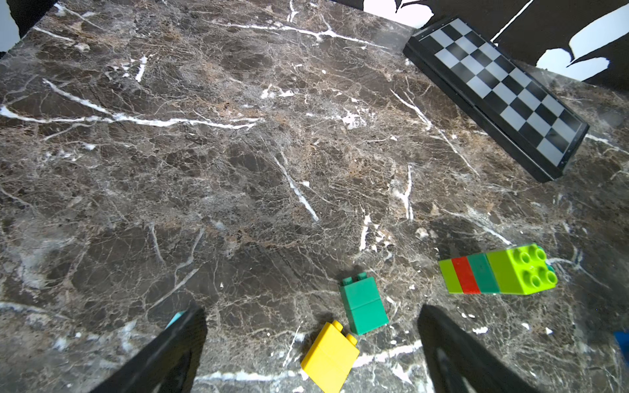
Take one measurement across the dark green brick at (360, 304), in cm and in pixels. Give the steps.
Physical size ~ 3.4 cm
Edge pixels: (345, 310), (380, 298)
Size in the image = sqrt((380 - 345)**2 + (310 - 298)**2) = 37 px
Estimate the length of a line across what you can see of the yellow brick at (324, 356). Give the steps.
Physical size ~ 3.6 cm
Edge pixels: (310, 347), (349, 371)
Size in the image = sqrt((349 - 310)**2 + (371 - 347)**2) = 46 px
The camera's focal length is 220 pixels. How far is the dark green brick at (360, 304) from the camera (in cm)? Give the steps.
Depth = focal length * physical size / size in the image = 220 * 3.4 / 37 = 20.2 cm
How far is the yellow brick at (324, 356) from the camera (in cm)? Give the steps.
Depth = focal length * physical size / size in the image = 220 * 3.6 / 46 = 17.2 cm
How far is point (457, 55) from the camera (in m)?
0.35
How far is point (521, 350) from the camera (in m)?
0.23
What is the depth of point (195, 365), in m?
0.09
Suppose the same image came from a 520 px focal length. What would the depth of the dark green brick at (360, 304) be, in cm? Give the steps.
Depth = focal length * physical size / size in the image = 520 * 3.4 / 37 = 47.8 cm
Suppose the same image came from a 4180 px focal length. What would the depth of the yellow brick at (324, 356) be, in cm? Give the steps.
Depth = focal length * physical size / size in the image = 4180 * 3.6 / 46 = 327.1 cm
